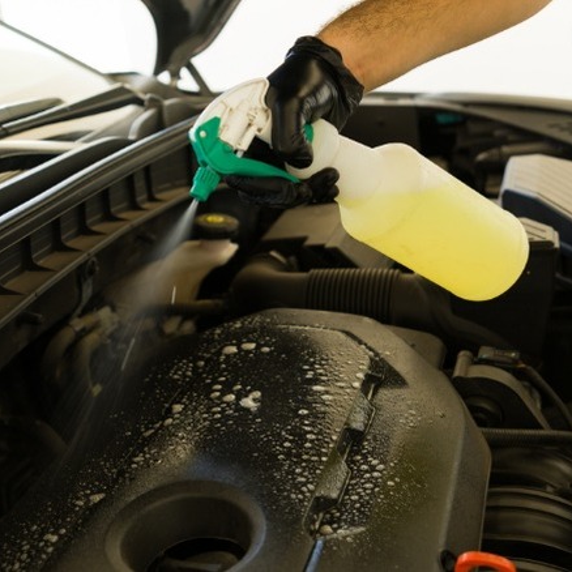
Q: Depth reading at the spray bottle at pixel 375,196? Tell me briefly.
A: The depth of the spray bottle at pixel 375,196 is 109.8 cm.
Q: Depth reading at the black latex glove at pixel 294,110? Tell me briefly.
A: The depth of the black latex glove at pixel 294,110 is 102.3 cm.
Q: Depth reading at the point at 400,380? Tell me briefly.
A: The depth of the point at 400,380 is 109.3 cm.
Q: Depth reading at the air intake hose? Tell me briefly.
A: The depth of the air intake hose is 129.1 cm.
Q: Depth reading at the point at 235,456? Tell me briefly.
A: The depth of the point at 235,456 is 101.0 cm.
